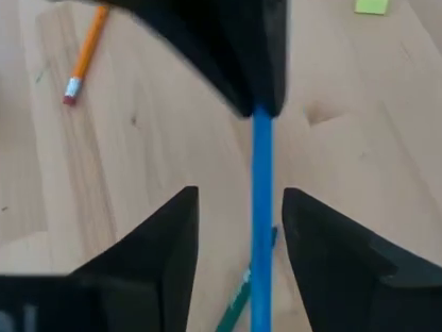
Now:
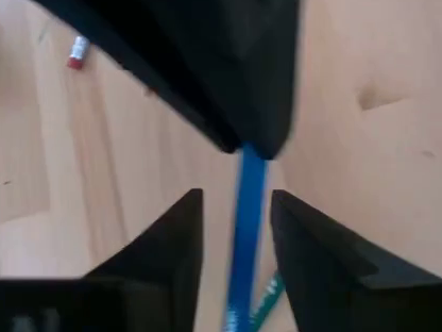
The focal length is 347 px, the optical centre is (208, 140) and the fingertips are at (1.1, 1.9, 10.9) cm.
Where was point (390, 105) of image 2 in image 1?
[332, 120]
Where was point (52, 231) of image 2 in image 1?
[47, 250]
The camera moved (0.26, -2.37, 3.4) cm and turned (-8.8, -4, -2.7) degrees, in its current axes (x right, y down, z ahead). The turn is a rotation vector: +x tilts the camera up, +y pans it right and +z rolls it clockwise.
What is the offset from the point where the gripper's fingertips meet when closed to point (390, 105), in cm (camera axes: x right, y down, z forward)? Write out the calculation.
In image 1: (332, 120)
Lens distortion: small
Corrected for the turn = (332, 120) rotated by (8.8, 4, 2.7) degrees = (365, 71)
Shift in y = 71 - 105 = -34 px
Pixels from centre = 71 - 140 = -69 px
Depth = (focal length * move down - pixels from centre * move ahead) / shift = (347 * (-2.37) - (-69) * 3.4) / (-34) = (-822.39 - (-234.6)) / (-34) = -587.79 / (-34) = 17.3 cm
Right of the camera = (x - centre x) * depth / focal length = (390 - 208) * 17.3 / 347 = 9.1 cm
Down from the camera = (y - centre y) * depth / focal length = (105 - 140) * 17.3 / 347 = -1.7 cm
From the fingertips = (right, down, depth) - fingertips = (9.1, -1.7, 17.3) - (1.1, 1.9, 10.9) = (8.0, -3.6, 6.4) cm
If I closed now, would that point be between the fingertips? no
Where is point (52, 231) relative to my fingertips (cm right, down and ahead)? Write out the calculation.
In image 1: (47, 250)
Lens distortion: small
Corrected for the turn = (47, 250) rotated by (8.8, 4, 2.7) degrees = (77, 185)
Shift in y = 185 - 231 = -46 px
Pixels from centre = 185 - 140 = 45 px
Depth = (focal length * move down - pixels from centre * move ahead) / shift = (347 * (-2.37) - 45 * 3.4) / (-46) = (-822.39 - 153) / (-46) = -975.39 / (-46) = 21.2 cm
Right of the camera = (x - centre x) * depth / focal length = (52 - 208) * 21.2 / 347 = -9.5 cm
Down from the camera = (y - centre y) * depth / focal length = (231 - 140) * 21.2 / 347 = 5.6 cm
From the fingertips = (right, down, depth) - fingertips = (-9.5, 5.6, 21.2) - (1.1, 1.9, 10.9) = (-10.6, 3.7, 10.3) cm
If I closed now, would that point be between the fingertips? no
